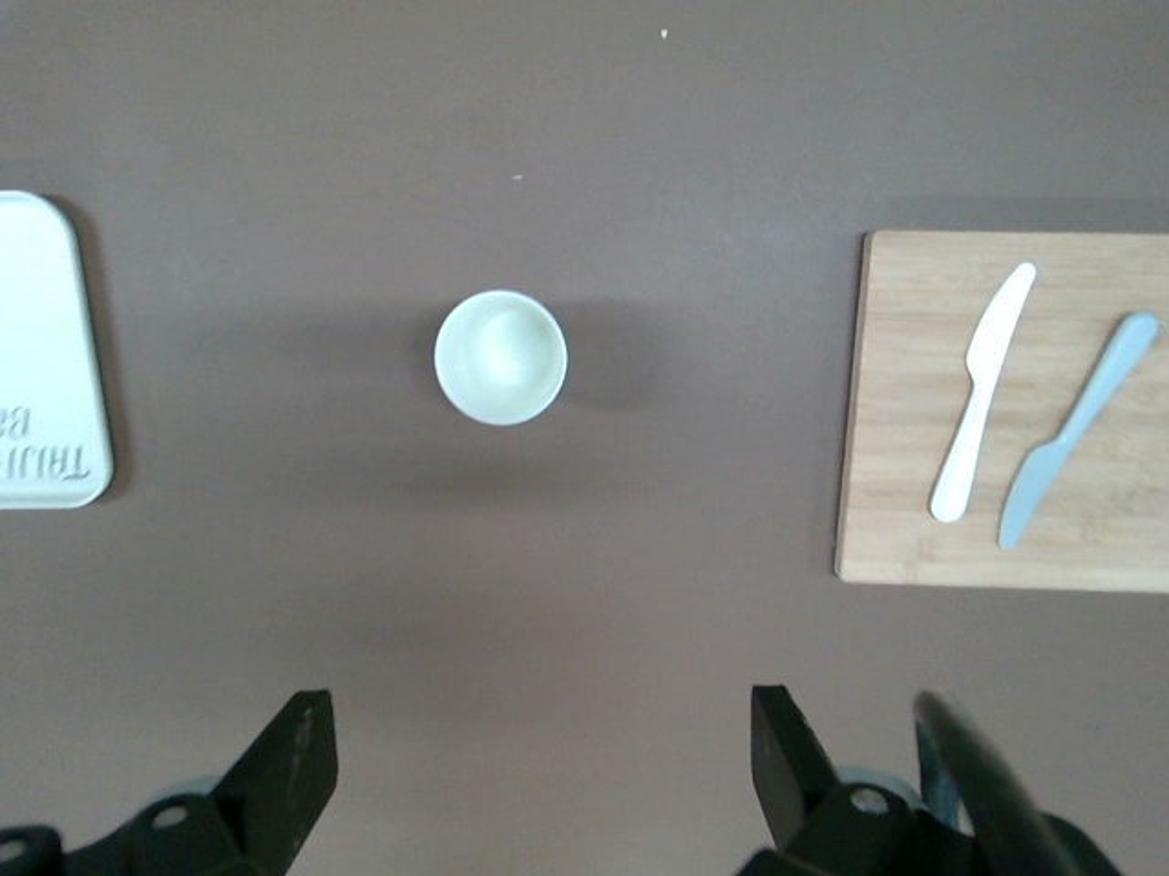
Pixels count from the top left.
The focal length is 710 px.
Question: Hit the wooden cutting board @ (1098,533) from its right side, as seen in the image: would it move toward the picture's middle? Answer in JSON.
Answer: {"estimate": "yes"}

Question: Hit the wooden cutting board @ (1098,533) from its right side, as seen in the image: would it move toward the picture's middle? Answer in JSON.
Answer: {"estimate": "yes"}

